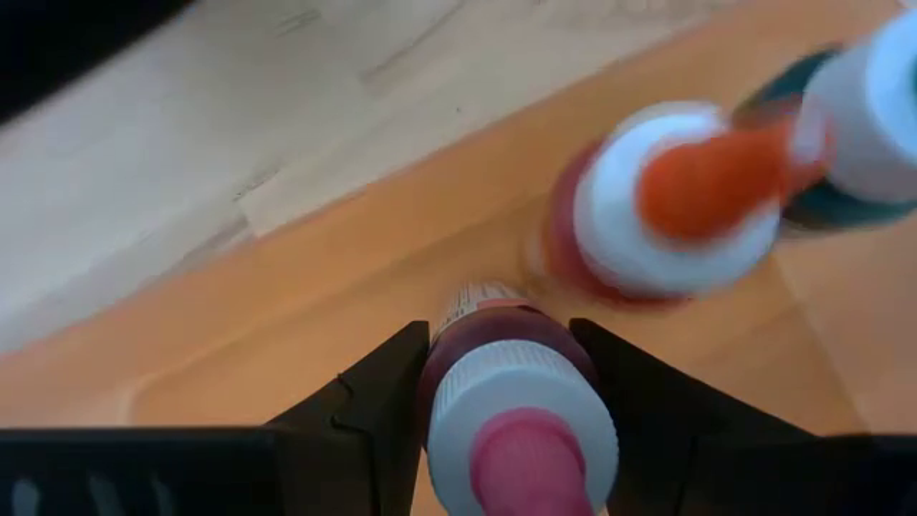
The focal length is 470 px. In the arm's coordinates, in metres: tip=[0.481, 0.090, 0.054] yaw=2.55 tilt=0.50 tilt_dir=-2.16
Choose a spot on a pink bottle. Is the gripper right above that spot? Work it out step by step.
Pink bottle: pixel (515, 406)
Spot straight below the gripper: (504, 343)
Offset right in the image ≈ -0.004 m
Offset up in the image ≈ -0.007 m
Image right, in the arm's axes = (cos(yaw), sin(yaw)) = (cos(2.55), sin(2.55)) = (-0.830, 0.558)
Image up, in the arm's axes = (-sin(yaw), cos(yaw)) = (-0.558, -0.830)
Move = offset right × image right + offset up × image up = -0.004 × (-0.830, 0.558) + (-0.007) × (-0.558, -0.830) = (0.007, 0.004) m
Target = tip + move = (0.481, 0.090) + (0.007, 0.004) = (0.488, 0.094) m
Distance to move = √(0.007² + 0.004²) = 0.008 m
Lined up (within 0.02 m)? 0.008 < 0.02, so yes
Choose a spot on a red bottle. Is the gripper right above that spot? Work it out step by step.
Red bottle: pixel (662, 208)
Spot straight below the gripper: (504, 343)
Offset right in the image ≈ 0.022 m
Offset up in the image ≈ 0.022 m
Image right, in the arm's axes = (cos(yaw), sin(yaw)) = (cos(2.55), sin(2.55)) = (-0.830, 0.558)
Image up, in the arm's axes = (-sin(yaw), cos(yaw)) = (-0.558, -0.830)
Move = offset right × image right + offset up × image up = 0.022 × (-0.830, 0.558) + 0.022 × (-0.558, -0.830) = (-0.031, -0.006) m
Target = tip + move = (0.481, 0.090) + (-0.031, -0.006) = (0.450, 0.084) m
Distance to move = √((-0.031)² + (-0.006)²) = 0.032 m
Lined up (within 0.02 m)? 0.032 ≥ 0.02, so no
